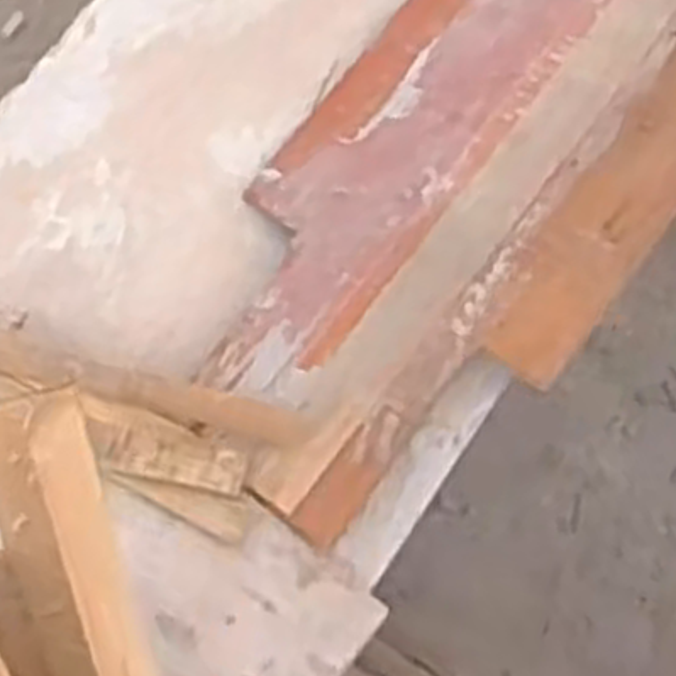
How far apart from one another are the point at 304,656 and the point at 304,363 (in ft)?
0.906

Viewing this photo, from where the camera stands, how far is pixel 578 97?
4.657ft

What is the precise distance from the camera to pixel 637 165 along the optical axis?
54.54 inches

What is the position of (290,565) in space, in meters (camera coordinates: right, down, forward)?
(-0.047, 0.212, 1.317)

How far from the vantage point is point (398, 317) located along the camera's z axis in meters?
1.359

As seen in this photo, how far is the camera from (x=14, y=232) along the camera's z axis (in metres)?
1.427

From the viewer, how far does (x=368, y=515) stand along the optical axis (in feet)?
4.355

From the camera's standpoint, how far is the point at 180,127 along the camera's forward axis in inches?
58.15

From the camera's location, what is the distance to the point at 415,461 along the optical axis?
4.420 feet

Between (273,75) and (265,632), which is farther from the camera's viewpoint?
(273,75)

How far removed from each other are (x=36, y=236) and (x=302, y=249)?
0.286m

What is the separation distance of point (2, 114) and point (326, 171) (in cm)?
36.7

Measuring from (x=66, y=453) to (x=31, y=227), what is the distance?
1.137 m

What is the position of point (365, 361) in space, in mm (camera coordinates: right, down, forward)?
(26, 22, 1350)

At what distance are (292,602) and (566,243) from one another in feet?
1.437

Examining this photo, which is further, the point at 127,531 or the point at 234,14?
the point at 234,14

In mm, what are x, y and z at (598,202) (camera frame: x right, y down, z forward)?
(261, -138, 1377)

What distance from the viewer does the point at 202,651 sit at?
50.57 inches

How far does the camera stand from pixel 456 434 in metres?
1.357

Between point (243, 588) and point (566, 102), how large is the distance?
1.944 ft

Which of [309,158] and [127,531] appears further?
[309,158]
